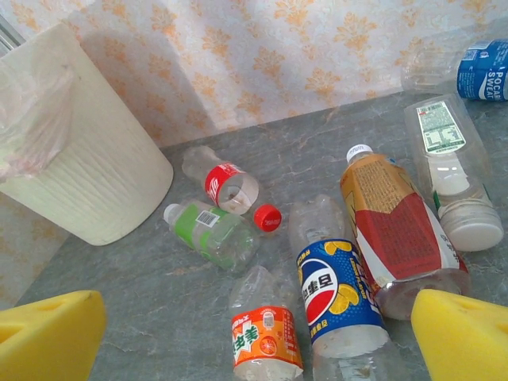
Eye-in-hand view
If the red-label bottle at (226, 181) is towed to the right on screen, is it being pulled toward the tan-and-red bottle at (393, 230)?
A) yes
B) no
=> A)
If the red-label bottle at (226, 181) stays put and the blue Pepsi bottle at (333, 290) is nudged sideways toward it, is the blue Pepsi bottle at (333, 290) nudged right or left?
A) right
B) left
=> B)
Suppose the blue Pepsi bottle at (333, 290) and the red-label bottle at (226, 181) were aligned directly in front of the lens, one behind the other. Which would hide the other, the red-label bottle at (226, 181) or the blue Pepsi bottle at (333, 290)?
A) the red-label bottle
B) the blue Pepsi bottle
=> B)
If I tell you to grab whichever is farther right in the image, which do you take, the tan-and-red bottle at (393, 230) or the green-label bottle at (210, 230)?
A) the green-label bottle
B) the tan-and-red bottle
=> B)
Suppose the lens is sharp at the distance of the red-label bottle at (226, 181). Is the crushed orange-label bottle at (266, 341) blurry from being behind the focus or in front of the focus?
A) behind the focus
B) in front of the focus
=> B)
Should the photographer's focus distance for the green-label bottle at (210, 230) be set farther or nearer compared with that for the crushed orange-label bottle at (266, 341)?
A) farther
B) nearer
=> A)
